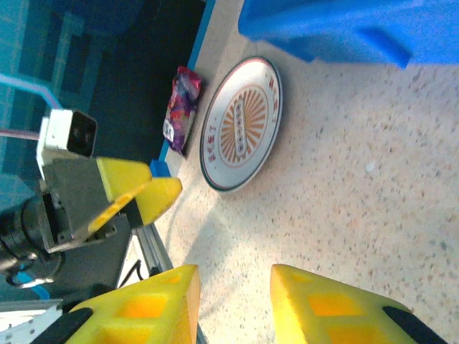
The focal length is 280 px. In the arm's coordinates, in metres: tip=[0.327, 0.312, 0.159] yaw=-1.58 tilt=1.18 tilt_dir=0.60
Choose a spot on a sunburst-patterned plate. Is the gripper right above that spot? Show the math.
Sunburst-patterned plate: at (242, 116)
Where the gripper would land: (431, 282)
Offset right in the image ≈ -0.169 m
Offset up in the image ≈ 0.213 m
Image right, in the arm's axes = (cos(yaw), sin(yaw)) = (cos(-1.58), sin(-1.58)) = (-0.009, -1.000)
Image up, in the arm's axes = (-sin(yaw), cos(yaw)) = (1.000, -0.009)
Move = offset right × image right + offset up × image up = -0.169 × (-0.009, -1.000) + 0.213 × (1.000, -0.009) = (0.215, 0.167) m
Target = tip + move = (0.327, 0.312) + (0.215, 0.167) = (0.542, 0.479) m
Distance to move = √(0.215² + 0.167²) = 0.272 m
Lined up (within 0.02 m)? 0.272 ≥ 0.02, so no
